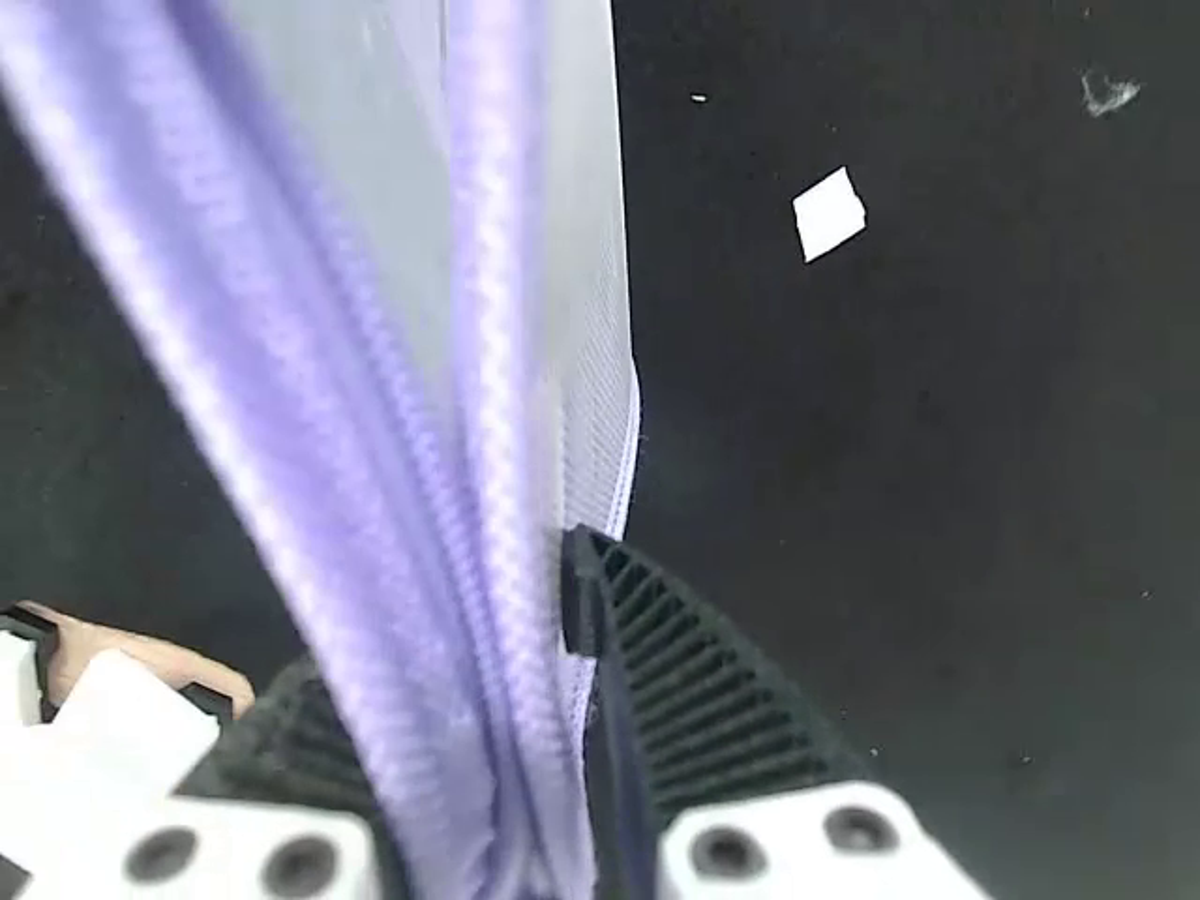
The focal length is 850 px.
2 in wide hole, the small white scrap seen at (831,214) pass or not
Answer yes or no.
Yes.
